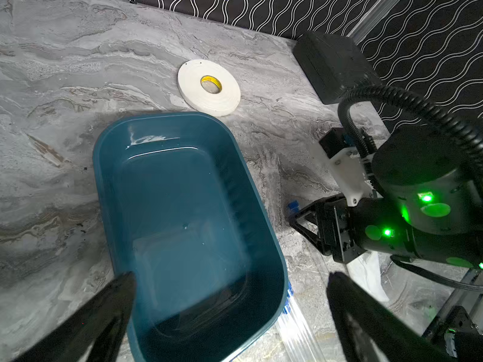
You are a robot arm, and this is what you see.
TCP advance needed to reach the tape roll seen at (199, 71)	0.359 m.
wrist frame vert delta from the tool axis to the tape roll seen at (199, 71)	0.074 m up.
